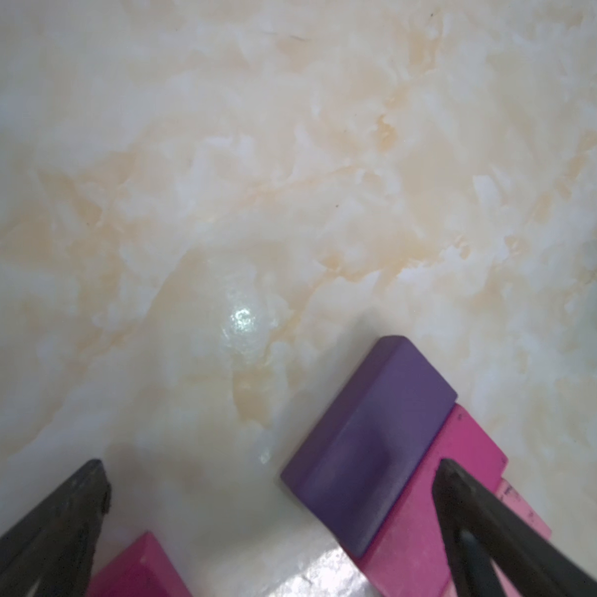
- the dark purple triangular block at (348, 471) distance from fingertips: 24 millimetres.
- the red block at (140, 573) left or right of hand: Left.
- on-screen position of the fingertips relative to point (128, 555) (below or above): Above.
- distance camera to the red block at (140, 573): 83 millimetres.
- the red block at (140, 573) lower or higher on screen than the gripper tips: Lower.
